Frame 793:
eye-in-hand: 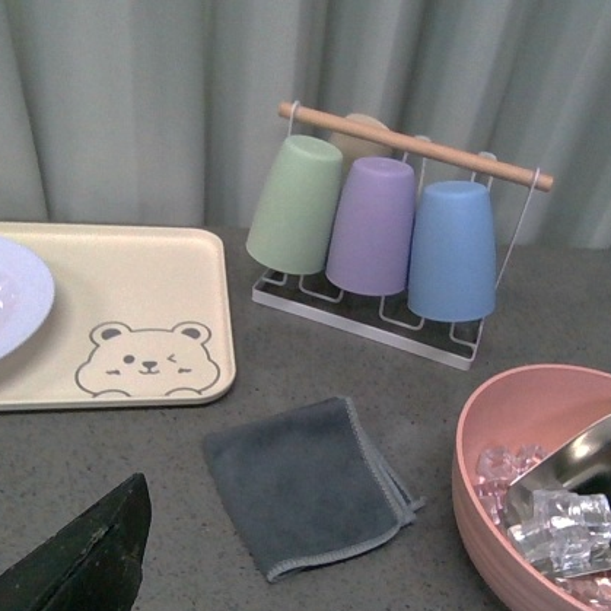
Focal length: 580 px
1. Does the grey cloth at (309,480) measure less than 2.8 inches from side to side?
nope
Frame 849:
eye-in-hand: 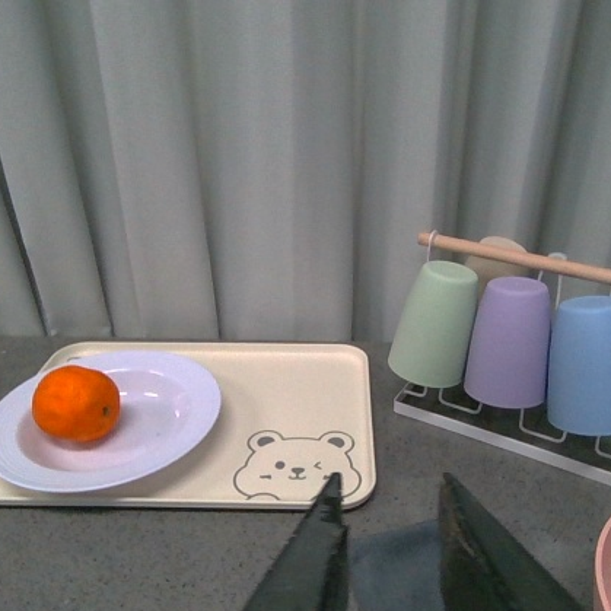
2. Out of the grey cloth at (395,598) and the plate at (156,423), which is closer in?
the grey cloth
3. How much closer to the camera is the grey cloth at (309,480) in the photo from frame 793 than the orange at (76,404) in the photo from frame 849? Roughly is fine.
5 inches
